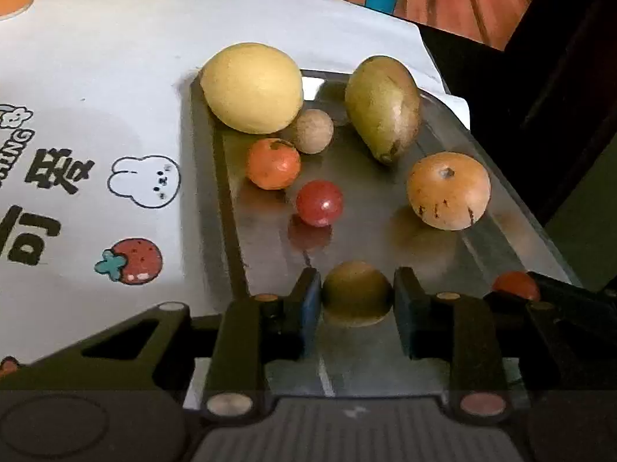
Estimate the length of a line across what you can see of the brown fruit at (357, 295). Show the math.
Real span ≈ 2.4 cm
Edges: (357, 261), (357, 327)
Span in pixels = 327 - 261 = 66 px
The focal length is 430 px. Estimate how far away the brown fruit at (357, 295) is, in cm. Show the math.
Distance from the camera = focal length * real span / span in pixels = 430 * 2.4 / 66 = 15.6 cm
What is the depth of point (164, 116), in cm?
25.1
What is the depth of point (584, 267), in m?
0.762
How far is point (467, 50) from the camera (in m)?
0.926
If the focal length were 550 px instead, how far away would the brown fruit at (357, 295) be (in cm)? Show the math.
Distance from the camera = focal length * real span / span in pixels = 550 * 2.4 / 66 = 20.0 cm
